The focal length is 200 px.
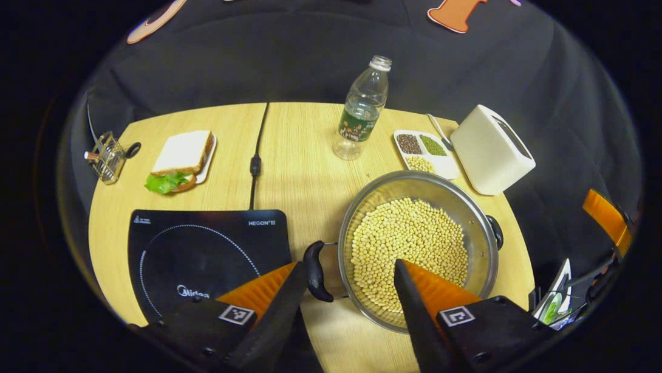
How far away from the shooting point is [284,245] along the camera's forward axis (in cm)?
19.8

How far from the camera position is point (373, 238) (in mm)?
252

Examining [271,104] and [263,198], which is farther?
[271,104]

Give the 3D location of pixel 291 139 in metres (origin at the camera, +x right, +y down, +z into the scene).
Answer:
(-0.075, -0.101, 0.352)

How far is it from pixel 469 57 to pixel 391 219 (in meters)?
0.575

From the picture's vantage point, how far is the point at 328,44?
0.335 m

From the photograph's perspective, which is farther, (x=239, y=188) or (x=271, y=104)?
(x=271, y=104)

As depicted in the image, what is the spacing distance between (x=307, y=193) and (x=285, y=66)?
359mm

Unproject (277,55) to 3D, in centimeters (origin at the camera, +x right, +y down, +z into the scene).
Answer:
(-13.5, -34.5, 34.4)

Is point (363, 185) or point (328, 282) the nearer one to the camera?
point (328, 282)

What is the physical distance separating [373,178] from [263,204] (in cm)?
18.4

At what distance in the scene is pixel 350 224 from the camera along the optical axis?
0.229m

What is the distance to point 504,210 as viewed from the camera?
32.5 cm

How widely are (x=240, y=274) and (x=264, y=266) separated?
29mm

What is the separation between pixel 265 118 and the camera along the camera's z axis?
0.375m

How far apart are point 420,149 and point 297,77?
353mm

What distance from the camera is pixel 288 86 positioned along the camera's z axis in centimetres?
43.0

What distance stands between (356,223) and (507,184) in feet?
1.065

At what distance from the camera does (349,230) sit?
230 mm

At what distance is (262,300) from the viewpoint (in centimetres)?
8.8

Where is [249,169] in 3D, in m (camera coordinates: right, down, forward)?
(-0.126, -0.029, 0.281)
